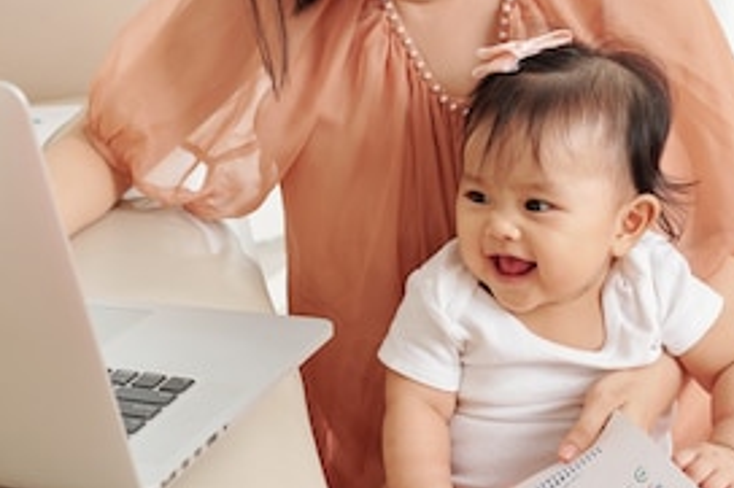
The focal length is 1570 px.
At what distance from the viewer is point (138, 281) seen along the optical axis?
1105mm

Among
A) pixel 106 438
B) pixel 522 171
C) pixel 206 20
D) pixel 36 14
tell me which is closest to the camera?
pixel 106 438

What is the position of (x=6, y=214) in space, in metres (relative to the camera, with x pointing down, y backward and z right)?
(-0.01, -0.67, -0.16)

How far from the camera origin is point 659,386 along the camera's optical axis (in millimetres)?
1101

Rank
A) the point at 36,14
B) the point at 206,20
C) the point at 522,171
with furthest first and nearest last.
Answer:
the point at 36,14 → the point at 206,20 → the point at 522,171

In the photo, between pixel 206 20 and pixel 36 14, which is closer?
pixel 206 20

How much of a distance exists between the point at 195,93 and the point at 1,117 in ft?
1.91

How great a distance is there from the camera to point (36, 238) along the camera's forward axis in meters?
0.67

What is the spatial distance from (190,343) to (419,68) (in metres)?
0.34

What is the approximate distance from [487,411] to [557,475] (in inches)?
4.9

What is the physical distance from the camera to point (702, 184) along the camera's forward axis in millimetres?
1172

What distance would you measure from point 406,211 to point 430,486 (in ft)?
0.85

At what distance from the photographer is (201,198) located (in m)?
1.22

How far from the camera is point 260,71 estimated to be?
123 cm

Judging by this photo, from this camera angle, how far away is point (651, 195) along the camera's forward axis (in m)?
1.08

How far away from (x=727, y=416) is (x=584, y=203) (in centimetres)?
19

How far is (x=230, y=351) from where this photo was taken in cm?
94

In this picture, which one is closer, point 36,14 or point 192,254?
point 192,254

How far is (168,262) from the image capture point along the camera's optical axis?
114 centimetres

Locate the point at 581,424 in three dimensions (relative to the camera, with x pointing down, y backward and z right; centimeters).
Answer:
(12, -104, 14)

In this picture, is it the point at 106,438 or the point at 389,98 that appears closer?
the point at 106,438

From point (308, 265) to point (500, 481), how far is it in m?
0.27

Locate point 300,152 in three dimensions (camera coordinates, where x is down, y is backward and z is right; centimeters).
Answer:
(-7, -125, -5)
